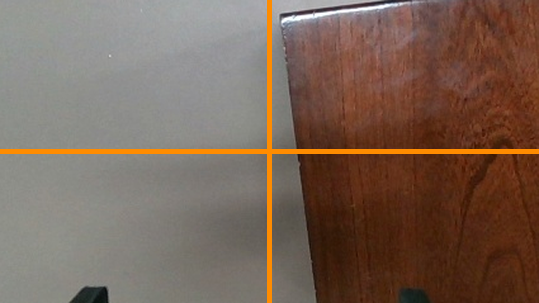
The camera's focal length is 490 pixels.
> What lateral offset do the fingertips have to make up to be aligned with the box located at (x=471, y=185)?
Right: 0.153 meters
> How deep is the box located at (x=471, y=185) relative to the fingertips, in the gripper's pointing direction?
0.214 meters
